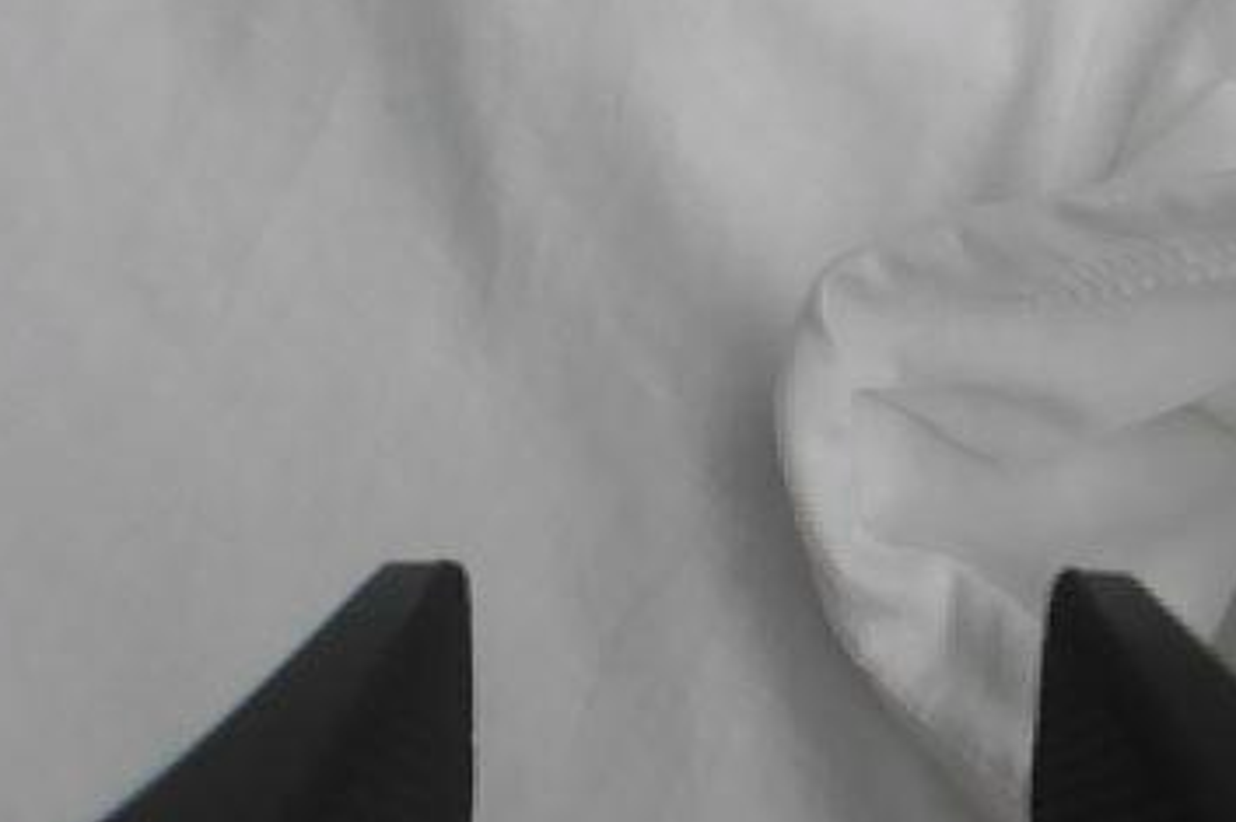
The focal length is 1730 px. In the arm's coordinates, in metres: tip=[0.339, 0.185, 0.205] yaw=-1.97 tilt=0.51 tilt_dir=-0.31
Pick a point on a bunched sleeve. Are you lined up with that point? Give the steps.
Bunched sleeve: pixel (1195, 390)
Spot straight below the gripper: (779, 593)
Gap right in the picture ≈ 0.054 m
Gap up in the picture ≈ 0.028 m
Picture right, in the arm's axes = (cos(yaw), sin(yaw)) = (cos(-1.97), sin(-1.97)) = (-0.389, -0.921)
Picture up, in the arm's axes = (-sin(yaw), cos(yaw)) = (0.921, -0.389)
Move = gap right × picture right + gap up × picture up = 0.054 × (-0.389, -0.921) + 0.028 × (0.921, -0.389) = (0.005, -0.061) m
New position = tip + move = (0.339, 0.185) + (0.005, -0.061) = (0.344, 0.124) m
Length of the move = √(0.005² + (-0.061)²) = 0.061 m
Lined up (within 0.02 m)? 0.061 ≥ 0.02, so no
